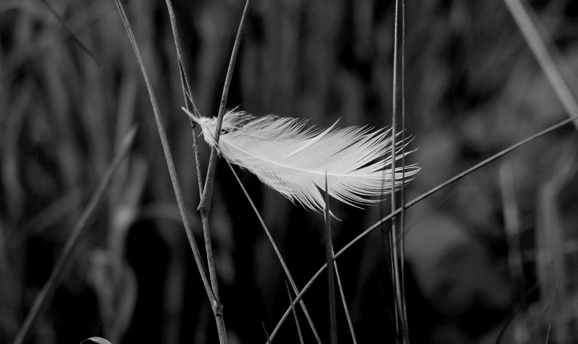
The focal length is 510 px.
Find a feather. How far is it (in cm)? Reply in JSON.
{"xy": [307, 156], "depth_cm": 14.4}
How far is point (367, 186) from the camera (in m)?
0.133
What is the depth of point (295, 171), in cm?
14.4
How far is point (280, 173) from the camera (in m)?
0.144
